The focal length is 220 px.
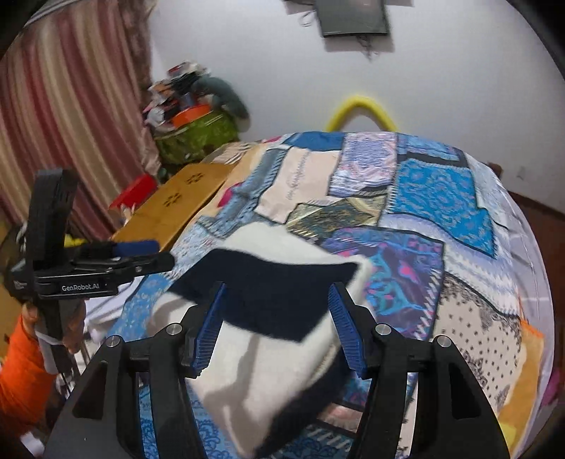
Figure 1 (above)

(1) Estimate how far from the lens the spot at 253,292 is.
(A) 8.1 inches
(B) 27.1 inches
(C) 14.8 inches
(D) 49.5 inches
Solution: (A)
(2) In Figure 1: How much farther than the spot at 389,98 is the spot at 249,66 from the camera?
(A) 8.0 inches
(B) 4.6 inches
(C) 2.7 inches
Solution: (A)
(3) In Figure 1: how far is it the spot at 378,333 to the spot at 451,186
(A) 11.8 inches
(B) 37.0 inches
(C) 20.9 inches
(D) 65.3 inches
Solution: (C)
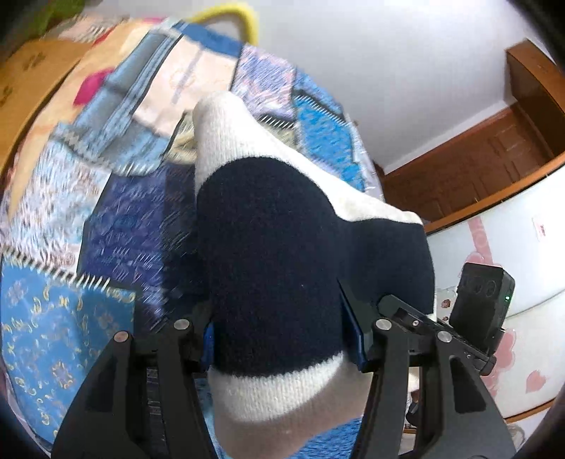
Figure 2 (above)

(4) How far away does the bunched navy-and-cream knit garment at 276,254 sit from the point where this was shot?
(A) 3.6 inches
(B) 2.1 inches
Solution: (A)
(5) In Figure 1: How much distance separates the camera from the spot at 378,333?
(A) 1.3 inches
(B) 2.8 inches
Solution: (B)
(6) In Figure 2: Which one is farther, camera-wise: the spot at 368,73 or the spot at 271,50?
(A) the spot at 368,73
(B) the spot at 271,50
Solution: (A)
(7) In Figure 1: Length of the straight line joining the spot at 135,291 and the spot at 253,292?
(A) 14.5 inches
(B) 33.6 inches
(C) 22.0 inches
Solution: (A)
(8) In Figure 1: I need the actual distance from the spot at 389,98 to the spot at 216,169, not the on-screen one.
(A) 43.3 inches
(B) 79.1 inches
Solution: (A)
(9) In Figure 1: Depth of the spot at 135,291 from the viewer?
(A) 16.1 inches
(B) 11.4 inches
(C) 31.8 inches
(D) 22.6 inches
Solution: (A)
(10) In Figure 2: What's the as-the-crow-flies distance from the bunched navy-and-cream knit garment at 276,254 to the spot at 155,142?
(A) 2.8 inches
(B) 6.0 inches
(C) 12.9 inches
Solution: (C)
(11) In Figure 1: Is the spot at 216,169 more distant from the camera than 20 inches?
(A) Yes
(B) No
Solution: (A)
